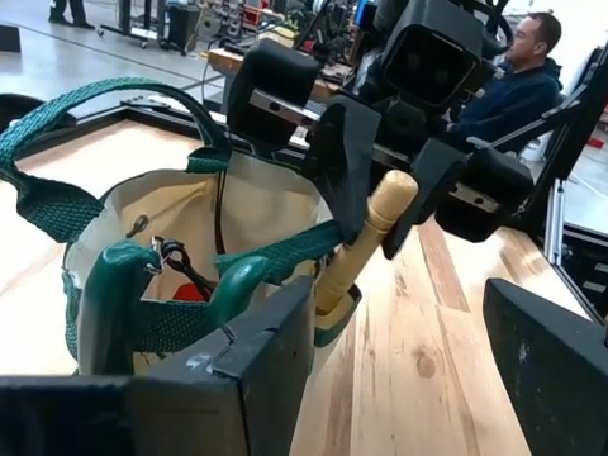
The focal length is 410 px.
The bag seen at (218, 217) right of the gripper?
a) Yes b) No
b

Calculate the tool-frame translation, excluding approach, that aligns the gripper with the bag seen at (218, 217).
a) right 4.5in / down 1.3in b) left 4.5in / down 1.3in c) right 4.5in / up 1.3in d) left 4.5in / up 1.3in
b

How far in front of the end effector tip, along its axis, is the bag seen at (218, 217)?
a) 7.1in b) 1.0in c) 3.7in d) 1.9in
a

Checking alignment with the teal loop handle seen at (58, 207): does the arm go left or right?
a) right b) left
b

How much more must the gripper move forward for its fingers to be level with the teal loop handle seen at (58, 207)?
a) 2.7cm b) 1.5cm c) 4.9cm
c

